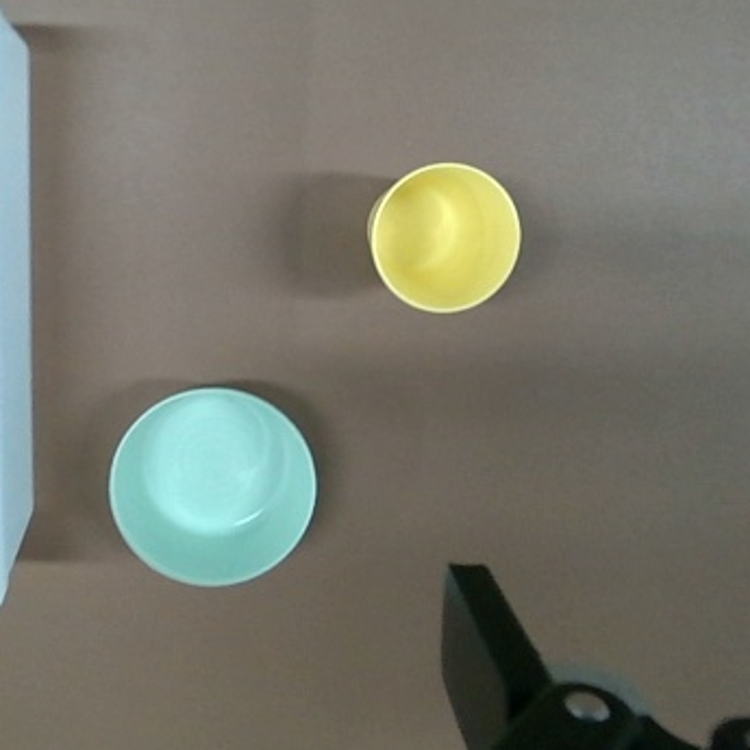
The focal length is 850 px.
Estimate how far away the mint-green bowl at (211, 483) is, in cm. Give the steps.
Physical size ≈ 11.9 cm
Opposite edges: (141, 416), (283, 558)
Size in pixels = √((283 - 141)² + (558 - 416)²) = 201 px
Depth = focal length × physical size / size in pixels = 850 × 11.9 / 201 = 50.3 cm
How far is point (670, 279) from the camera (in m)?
0.52
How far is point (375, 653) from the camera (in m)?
0.55
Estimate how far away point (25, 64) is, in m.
0.48
